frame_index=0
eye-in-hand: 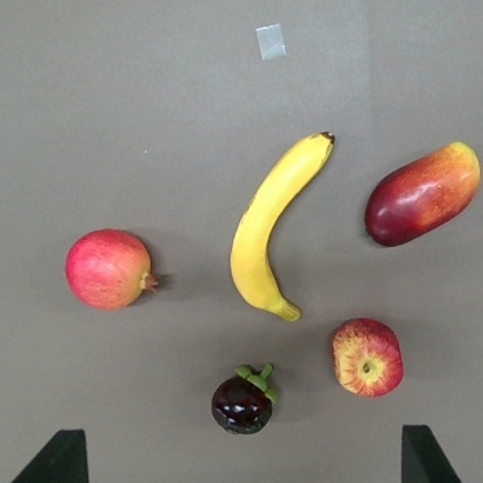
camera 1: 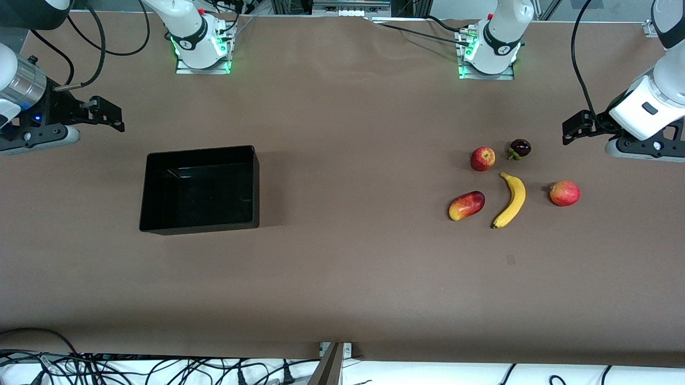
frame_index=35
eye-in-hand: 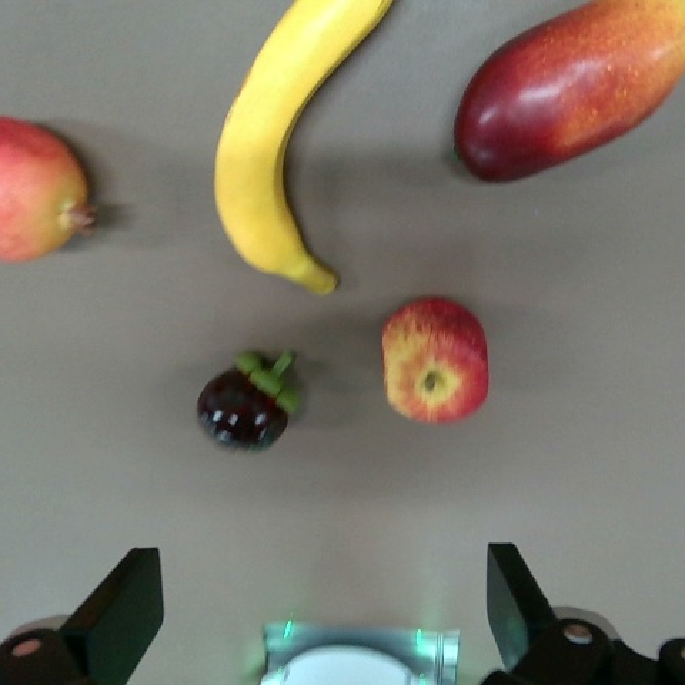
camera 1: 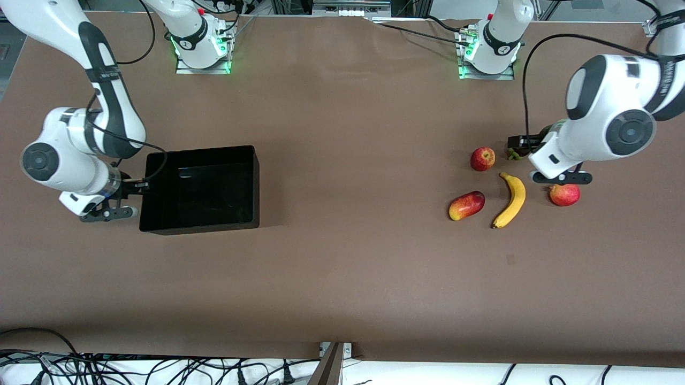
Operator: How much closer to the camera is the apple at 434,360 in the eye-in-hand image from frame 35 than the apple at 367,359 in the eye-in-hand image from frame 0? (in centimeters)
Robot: 18.1 centimeters
